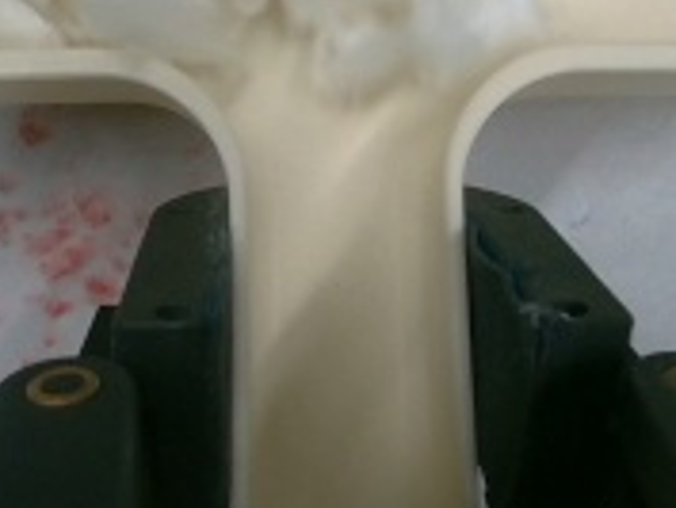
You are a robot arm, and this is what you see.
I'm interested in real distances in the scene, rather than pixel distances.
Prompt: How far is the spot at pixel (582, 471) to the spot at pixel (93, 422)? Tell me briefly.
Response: Looks like 4.4 cm.

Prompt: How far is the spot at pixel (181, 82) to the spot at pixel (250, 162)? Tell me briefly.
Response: Looks like 1.4 cm.

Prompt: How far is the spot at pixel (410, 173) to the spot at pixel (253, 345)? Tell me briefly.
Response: Looks like 2.7 cm.

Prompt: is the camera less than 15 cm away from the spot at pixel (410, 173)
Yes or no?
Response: Yes

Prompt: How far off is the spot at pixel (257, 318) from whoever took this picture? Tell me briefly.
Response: The spot at pixel (257, 318) sits about 9.6 cm away.

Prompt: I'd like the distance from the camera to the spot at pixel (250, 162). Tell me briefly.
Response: Maybe 9.7 cm.

